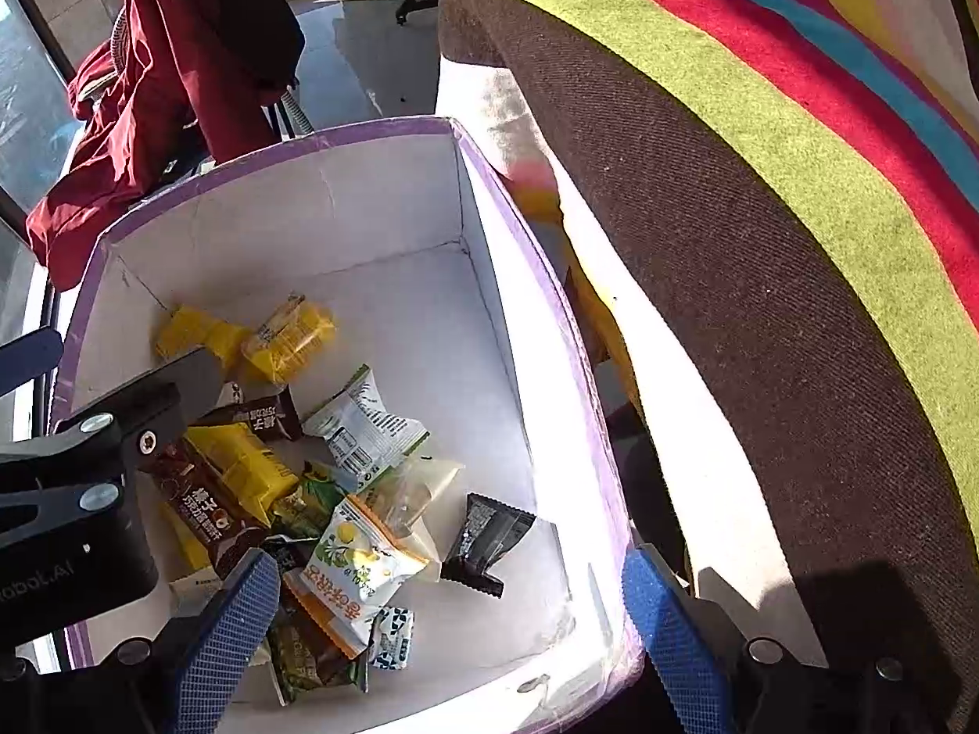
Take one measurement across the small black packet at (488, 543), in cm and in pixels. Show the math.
Physical size ~ 5.2 cm
Edge pixels: (472, 588), (503, 503)
Apparent size = sqrt((503 - 472)**2 + (588 - 503)**2) = 90 px
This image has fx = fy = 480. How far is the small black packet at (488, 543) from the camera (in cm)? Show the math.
Distance = focal length * physical size / apparent size = 480 * 5.2 / 90 = 27.7 cm
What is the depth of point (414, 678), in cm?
24.9
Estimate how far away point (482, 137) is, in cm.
21.3
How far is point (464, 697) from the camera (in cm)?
22.2
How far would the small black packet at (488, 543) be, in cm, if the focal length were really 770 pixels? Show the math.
Distance = focal length * physical size / apparent size = 770 * 5.2 / 90 = 44.5 cm
